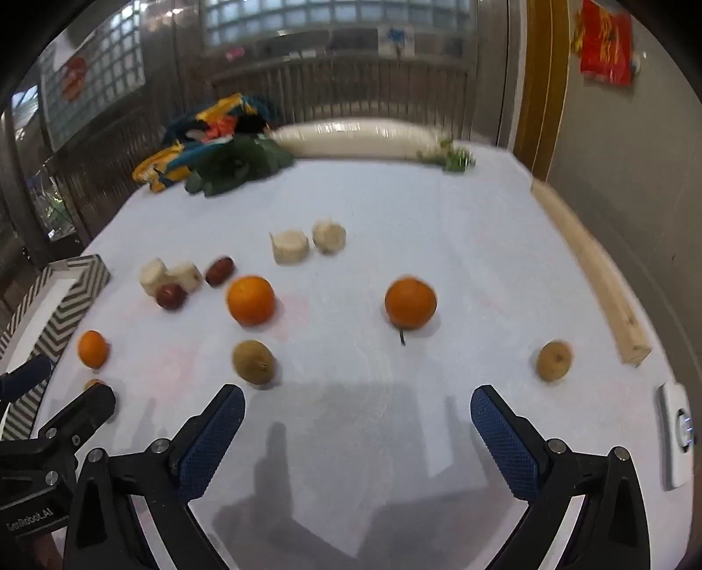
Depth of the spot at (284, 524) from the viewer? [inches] 3.8
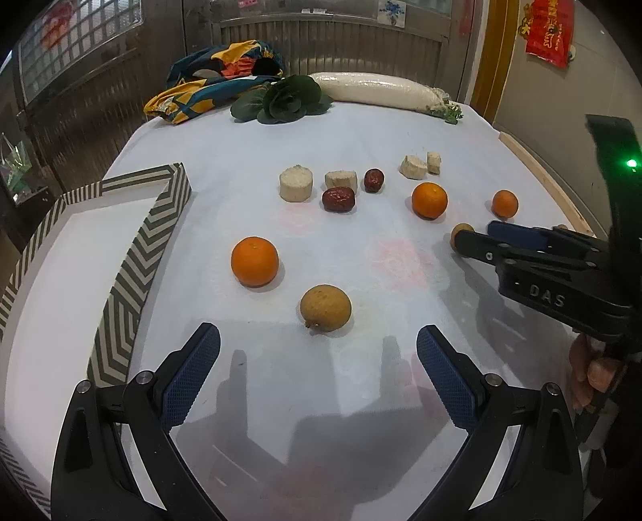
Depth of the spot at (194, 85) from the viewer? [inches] 14.0
